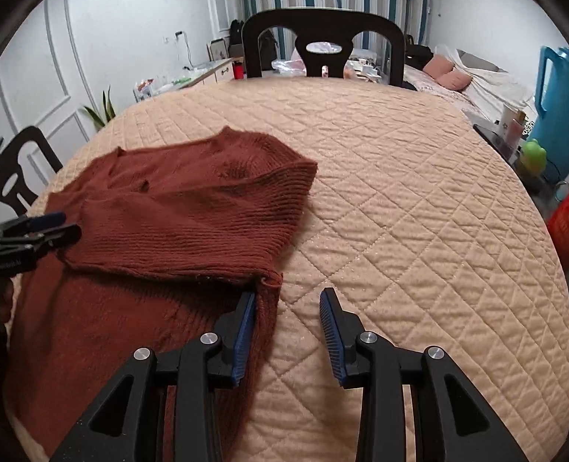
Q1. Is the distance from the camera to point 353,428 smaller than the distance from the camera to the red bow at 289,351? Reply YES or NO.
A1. red bow not found

Q2. distance camera point 384,151
A2. 8.6 inches

Q3. quilted beige cover visible? Reply YES or NO.
A3. YES

